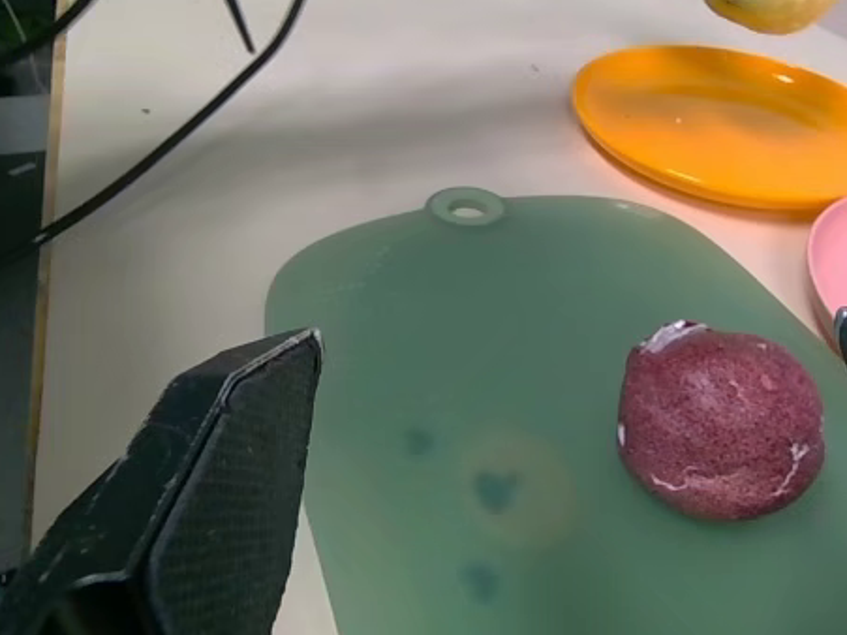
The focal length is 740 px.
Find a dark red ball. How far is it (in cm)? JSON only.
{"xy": [718, 431], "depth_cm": 20.8}
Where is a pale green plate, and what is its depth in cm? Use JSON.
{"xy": [530, 609], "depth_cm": 20.7}
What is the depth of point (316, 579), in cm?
20.8
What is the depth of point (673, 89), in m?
0.494
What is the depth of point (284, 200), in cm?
35.6
